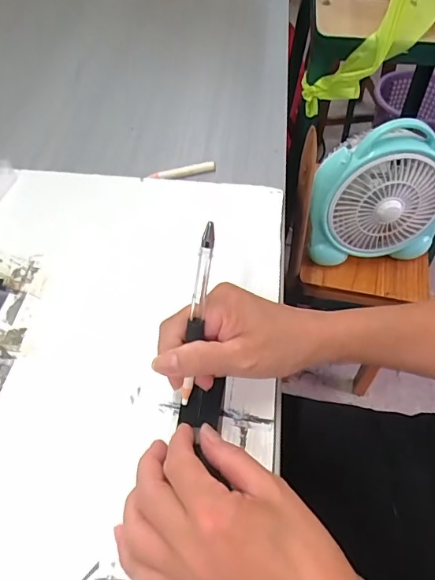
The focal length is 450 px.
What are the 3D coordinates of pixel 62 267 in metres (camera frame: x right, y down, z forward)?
(-0.142, -0.021, 0.411)

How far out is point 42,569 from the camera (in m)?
0.284

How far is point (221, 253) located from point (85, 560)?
1.067ft

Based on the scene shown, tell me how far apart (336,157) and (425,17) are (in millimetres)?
226

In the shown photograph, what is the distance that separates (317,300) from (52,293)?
1.862 feet

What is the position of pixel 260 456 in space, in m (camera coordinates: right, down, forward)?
(0.031, 0.120, 0.323)

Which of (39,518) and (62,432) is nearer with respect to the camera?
(39,518)

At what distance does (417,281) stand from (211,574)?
0.700 metres

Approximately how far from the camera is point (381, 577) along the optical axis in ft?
1.444

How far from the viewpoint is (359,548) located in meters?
0.455

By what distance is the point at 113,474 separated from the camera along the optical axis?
0.317 m

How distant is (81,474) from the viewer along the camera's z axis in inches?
12.46

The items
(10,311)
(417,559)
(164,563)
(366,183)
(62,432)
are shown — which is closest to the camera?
(164,563)

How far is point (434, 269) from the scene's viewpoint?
1.322 meters

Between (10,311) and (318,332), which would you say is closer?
(318,332)

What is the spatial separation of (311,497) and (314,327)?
259 millimetres

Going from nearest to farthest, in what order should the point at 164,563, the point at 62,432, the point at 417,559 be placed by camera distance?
the point at 164,563 < the point at 62,432 < the point at 417,559

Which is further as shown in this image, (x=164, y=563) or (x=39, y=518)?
(x=39, y=518)

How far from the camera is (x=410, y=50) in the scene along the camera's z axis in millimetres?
645

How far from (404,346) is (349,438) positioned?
197 mm

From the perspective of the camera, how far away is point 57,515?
0.991ft

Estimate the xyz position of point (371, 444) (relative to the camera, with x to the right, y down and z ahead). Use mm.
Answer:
(164, 164, 479)

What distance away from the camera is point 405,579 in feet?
1.420
